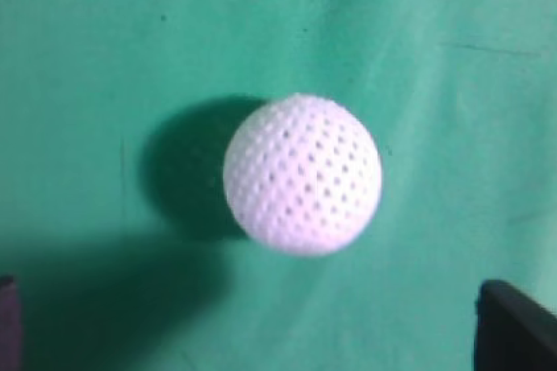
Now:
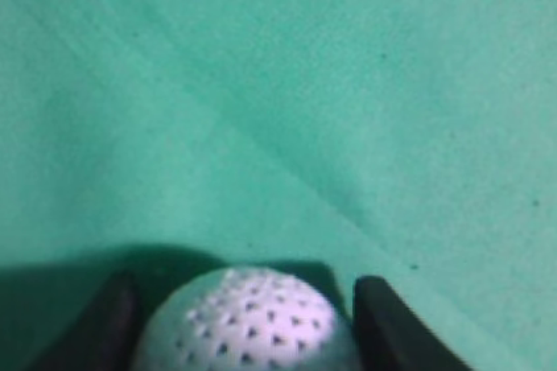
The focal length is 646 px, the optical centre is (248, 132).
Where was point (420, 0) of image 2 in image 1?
out of view
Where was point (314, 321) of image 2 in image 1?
moved
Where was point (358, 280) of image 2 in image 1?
on the gripper
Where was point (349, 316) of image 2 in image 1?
on the gripper
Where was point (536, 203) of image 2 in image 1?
out of view
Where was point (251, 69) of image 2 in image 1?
out of view
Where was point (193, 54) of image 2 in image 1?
out of view
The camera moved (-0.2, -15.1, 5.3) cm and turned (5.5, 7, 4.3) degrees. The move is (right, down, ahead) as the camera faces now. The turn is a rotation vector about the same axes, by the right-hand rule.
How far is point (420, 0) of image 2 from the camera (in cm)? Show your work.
Same point in image 1: out of view, so can't triangulate
Depth ≈ 13.8 cm
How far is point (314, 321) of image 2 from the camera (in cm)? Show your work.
Same point in image 1: it moved, so can't triangulate
Depth ≈ 10.5 cm
